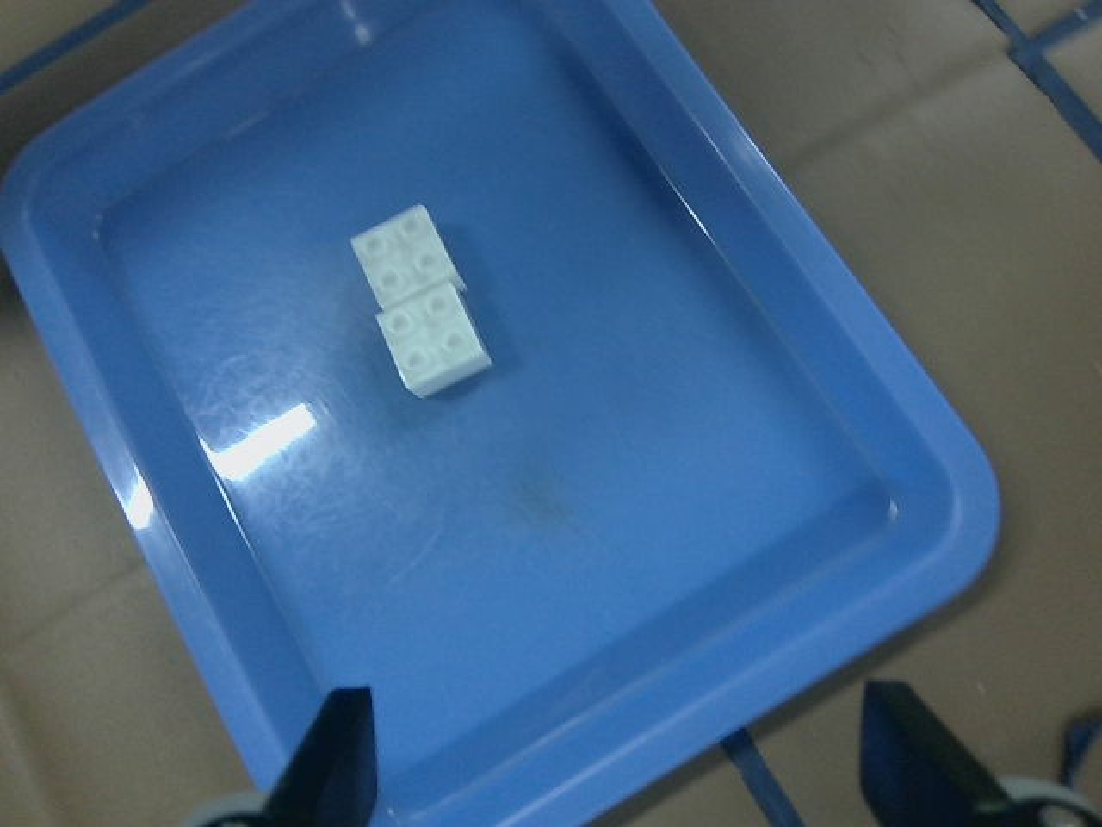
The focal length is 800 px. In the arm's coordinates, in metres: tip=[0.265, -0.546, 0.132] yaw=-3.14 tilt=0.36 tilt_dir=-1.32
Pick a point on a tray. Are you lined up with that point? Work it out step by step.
Tray: pixel (582, 559)
Where the gripper would land: (625, 659)
Gap right in the picture: about -0.014 m
Gap up in the picture: about 0.036 m
Picture right, in the arm's axes = (cos(yaw), sin(yaw)) = (cos(-3.14), sin(-3.14)) = (-1.000, -0.002)
Picture up, in the arm's axes = (-sin(yaw), cos(yaw)) = (0.002, -1.000)
Move = gap right * picture right + gap up * picture up = -0.014 * (-1.000, -0.002) + 0.036 * (0.002, -1.000) = (0.014, -0.036) m
New position = tip + move = (0.265, -0.546) + (0.014, -0.036) = (0.279, -0.582) m
Distance to move = sqrt(0.014^2 + (-0.036)^2) = 0.039 m
Lined up (within 0.02 m)? 0.039 >= 0.02, so no
